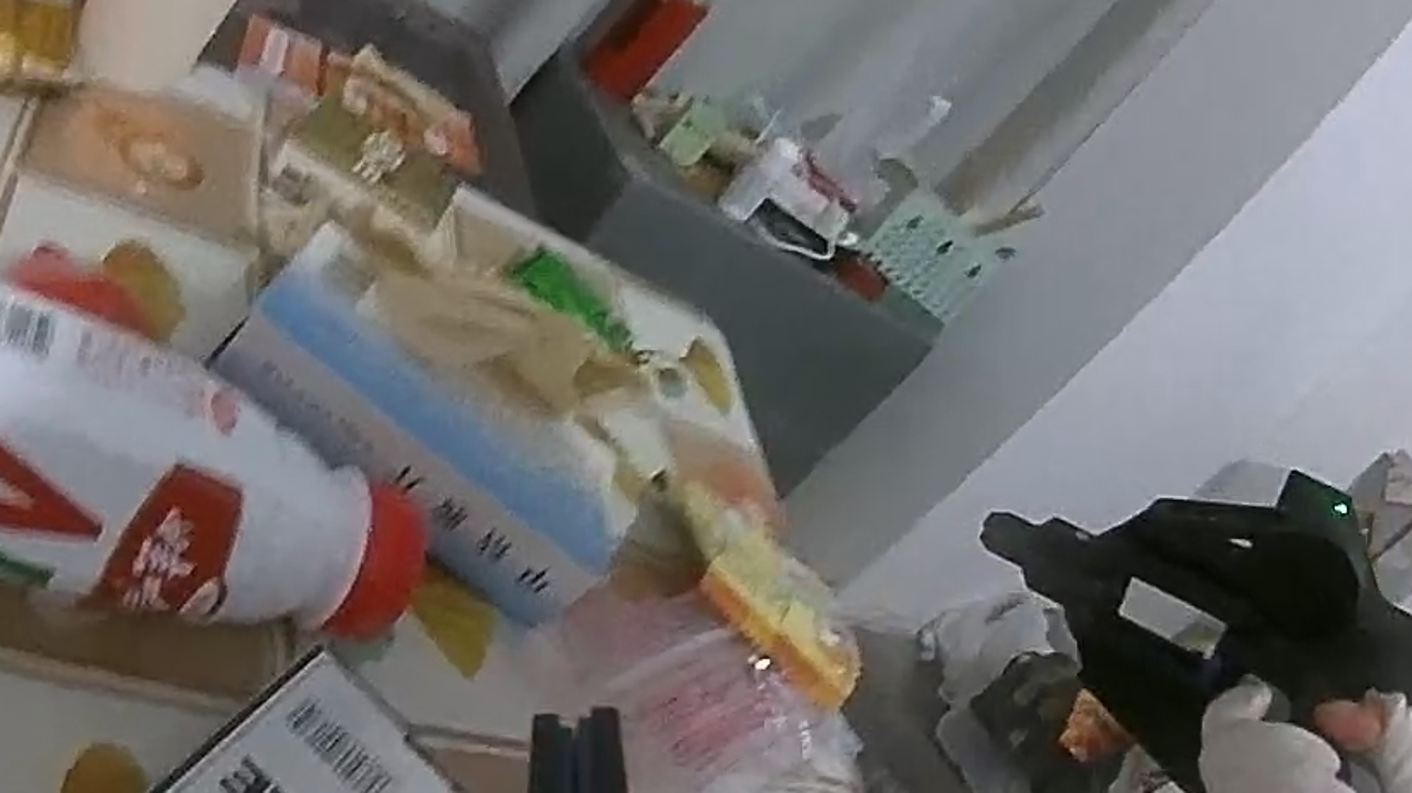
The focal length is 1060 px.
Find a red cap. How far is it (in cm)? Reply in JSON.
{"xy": [397, 538], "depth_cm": 26.0}
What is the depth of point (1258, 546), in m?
0.298
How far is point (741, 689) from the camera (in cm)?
38.4
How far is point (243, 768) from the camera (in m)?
0.203
